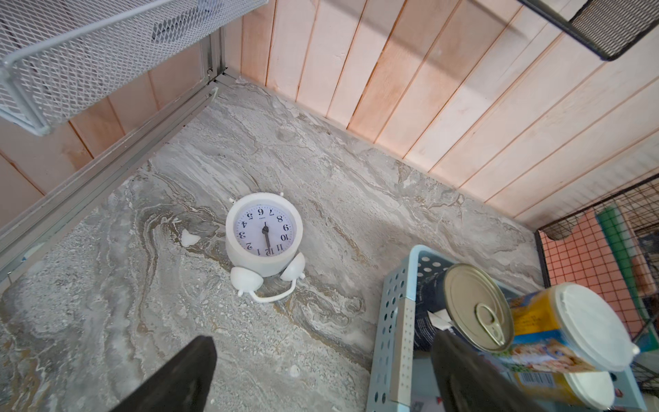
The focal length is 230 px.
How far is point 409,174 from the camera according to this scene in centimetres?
45.8

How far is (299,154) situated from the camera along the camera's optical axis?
39.2 centimetres

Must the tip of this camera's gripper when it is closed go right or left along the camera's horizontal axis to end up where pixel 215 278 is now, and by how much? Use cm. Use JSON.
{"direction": "left", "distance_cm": 12.0}

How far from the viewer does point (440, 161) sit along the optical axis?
0.473 m

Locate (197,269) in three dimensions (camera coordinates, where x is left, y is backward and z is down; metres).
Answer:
(0.139, -0.255, 0.061)

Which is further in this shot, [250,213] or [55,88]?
[250,213]

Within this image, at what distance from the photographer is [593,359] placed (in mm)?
171

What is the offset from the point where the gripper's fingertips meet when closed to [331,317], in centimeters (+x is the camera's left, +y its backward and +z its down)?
(-0.9, -17.8, 6.8)

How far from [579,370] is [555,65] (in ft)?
1.201

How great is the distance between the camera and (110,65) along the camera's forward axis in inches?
6.58

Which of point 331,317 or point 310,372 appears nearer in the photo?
point 310,372

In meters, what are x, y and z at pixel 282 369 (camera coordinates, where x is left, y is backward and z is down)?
(0.041, -0.233, 0.151)

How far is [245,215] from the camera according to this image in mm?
274

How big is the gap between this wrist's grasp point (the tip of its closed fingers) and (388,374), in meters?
0.165

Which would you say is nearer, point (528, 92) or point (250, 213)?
point (250, 213)

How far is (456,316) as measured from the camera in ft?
0.648

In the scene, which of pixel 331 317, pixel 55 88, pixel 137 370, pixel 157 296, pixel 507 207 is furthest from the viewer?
pixel 507 207

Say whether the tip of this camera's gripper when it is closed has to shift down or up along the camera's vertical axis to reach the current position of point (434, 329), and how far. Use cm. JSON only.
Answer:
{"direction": "down", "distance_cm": 5.2}

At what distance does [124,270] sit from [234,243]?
0.112 m

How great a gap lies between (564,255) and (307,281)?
0.464 metres

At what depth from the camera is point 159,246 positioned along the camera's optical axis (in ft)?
0.837

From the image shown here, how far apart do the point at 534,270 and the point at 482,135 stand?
25.3 centimetres

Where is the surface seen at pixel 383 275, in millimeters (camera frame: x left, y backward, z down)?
(-84, -323, 85)

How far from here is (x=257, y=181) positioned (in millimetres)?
337

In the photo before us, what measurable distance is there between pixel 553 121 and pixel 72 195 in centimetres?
70.4

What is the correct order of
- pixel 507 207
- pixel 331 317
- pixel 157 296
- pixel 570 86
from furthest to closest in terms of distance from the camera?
pixel 507 207, pixel 570 86, pixel 331 317, pixel 157 296

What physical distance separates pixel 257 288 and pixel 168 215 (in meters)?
0.135
